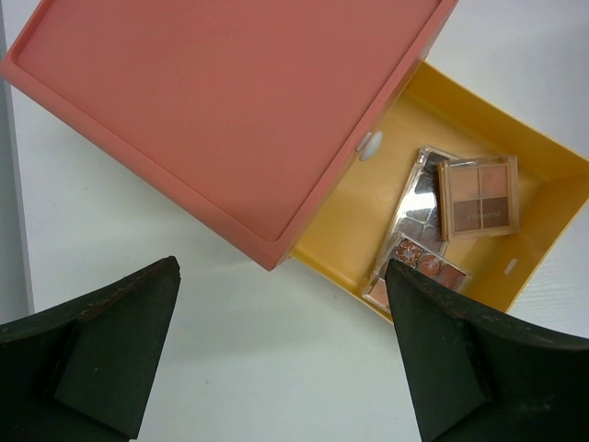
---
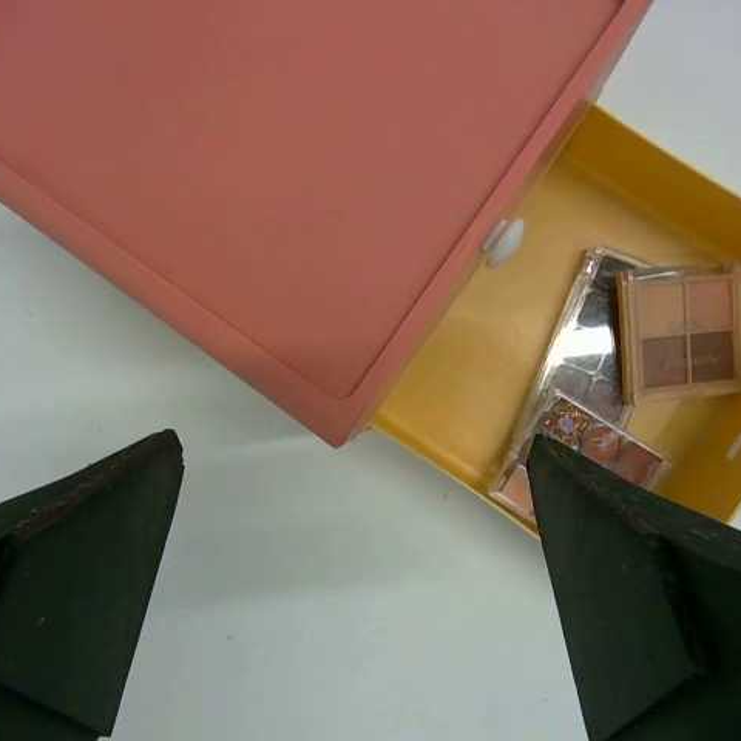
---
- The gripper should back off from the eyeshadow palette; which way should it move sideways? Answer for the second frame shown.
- Left.
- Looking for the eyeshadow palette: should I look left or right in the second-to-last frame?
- Right.
